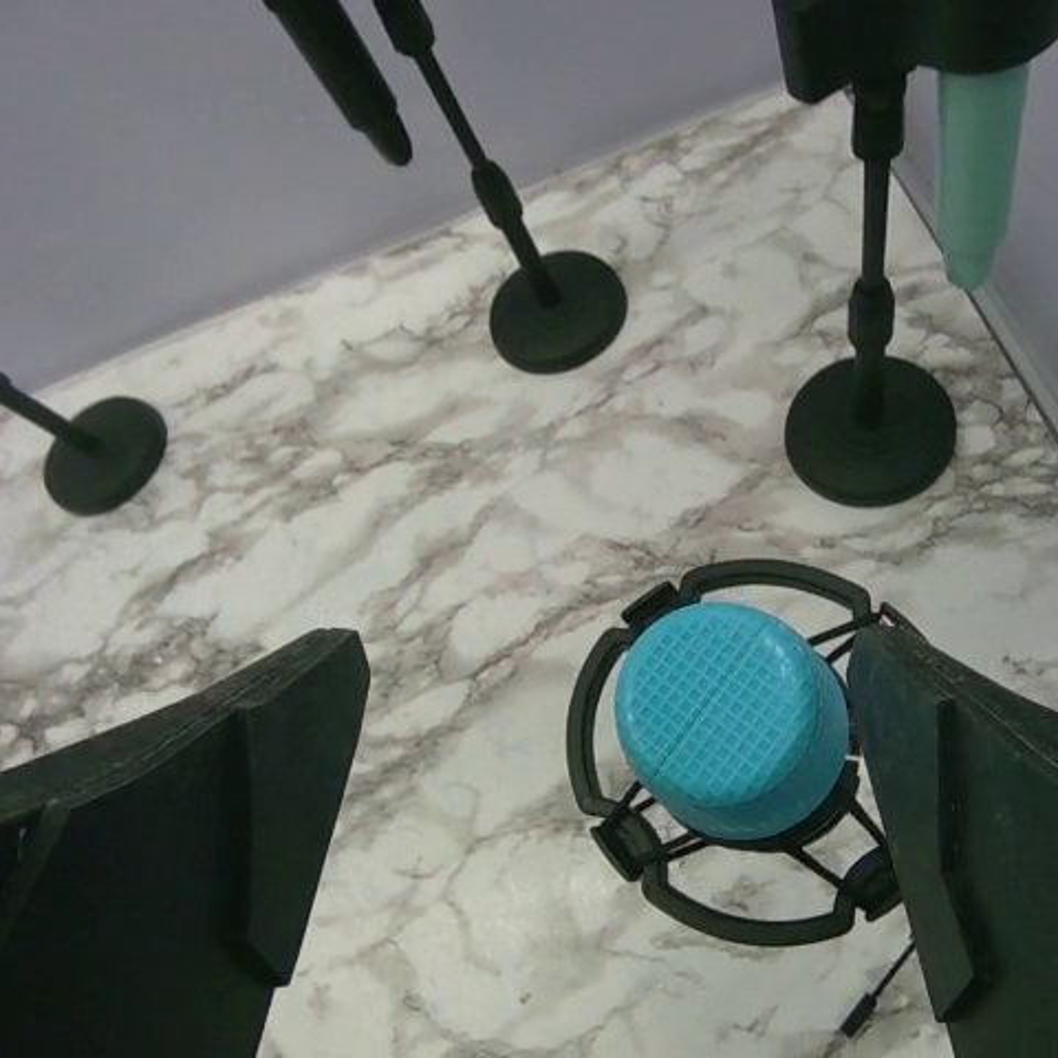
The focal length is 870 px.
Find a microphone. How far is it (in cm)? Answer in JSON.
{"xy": [366, 111], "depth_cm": 48.5}
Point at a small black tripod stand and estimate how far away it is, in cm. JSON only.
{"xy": [102, 457], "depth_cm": 71.2}
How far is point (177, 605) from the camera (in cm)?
65.3
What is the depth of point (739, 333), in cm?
63.3
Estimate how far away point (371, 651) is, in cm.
59.8
